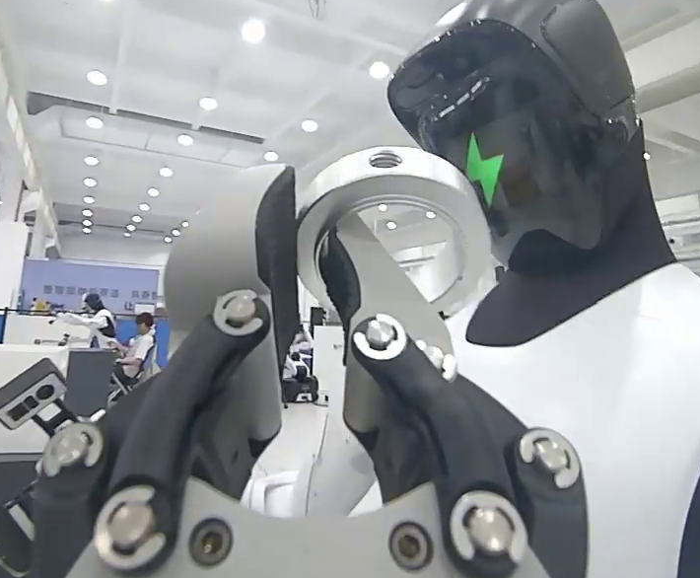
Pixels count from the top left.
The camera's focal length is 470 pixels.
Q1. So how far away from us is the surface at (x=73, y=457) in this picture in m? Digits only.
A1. 0.071

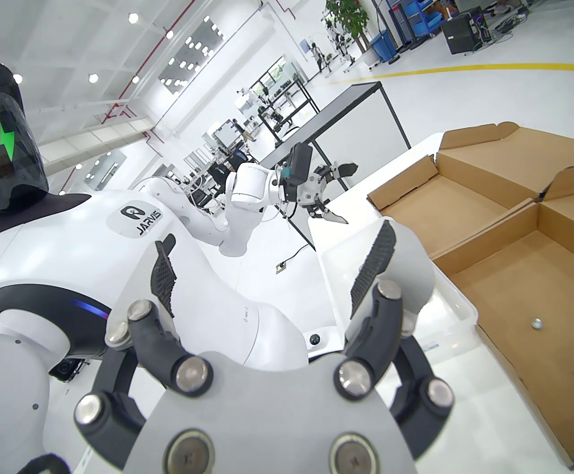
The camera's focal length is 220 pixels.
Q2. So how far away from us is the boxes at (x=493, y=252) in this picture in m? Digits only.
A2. 0.388

